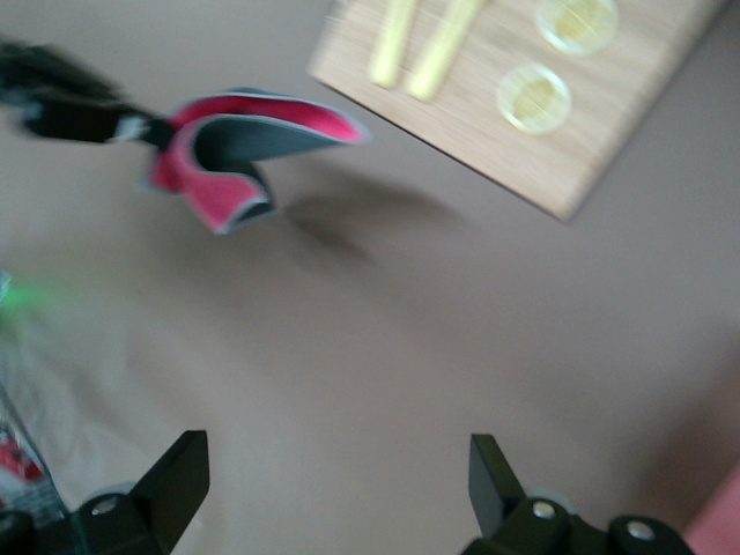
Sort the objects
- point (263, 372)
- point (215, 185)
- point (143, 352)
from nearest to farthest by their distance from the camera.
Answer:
point (215, 185) → point (263, 372) → point (143, 352)

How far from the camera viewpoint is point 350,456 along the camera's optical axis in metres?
0.568

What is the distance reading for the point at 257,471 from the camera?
63.2cm

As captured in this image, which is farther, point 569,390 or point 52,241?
point 52,241

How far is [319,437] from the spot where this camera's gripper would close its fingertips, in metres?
0.450

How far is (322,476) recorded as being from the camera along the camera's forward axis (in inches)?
23.20

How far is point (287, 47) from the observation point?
1.830 feet

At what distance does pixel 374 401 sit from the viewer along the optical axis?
549 millimetres

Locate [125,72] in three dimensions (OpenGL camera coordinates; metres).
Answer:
(-0.375, 0.315, -0.672)

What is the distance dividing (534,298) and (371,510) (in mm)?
335

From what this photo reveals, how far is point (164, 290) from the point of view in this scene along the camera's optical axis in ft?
2.216

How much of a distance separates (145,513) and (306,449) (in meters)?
0.513

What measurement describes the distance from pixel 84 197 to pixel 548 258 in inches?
28.31

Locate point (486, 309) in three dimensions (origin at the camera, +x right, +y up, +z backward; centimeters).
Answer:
(12.3, -3.2, -48.6)

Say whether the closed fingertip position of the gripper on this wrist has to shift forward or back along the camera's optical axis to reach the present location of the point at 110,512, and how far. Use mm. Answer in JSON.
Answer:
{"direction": "back", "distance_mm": 62}

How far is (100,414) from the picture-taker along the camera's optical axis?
762mm

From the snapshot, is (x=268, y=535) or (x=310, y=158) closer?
(x=310, y=158)

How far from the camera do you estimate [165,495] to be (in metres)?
0.118

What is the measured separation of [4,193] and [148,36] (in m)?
0.440

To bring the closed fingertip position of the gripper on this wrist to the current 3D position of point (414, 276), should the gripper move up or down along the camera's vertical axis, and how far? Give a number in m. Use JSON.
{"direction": "up", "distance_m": 0.063}

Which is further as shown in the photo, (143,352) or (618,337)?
(143,352)

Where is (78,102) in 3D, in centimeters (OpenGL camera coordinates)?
(-22.1, 13.3, -33.3)

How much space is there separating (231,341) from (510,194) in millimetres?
419

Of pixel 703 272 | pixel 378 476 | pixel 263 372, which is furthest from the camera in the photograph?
pixel 263 372

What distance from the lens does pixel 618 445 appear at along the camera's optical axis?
1.458 ft

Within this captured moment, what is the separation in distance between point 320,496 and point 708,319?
1.606 ft

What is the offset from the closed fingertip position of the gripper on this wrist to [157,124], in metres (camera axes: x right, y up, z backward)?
(-0.172, 0.192, -0.214)
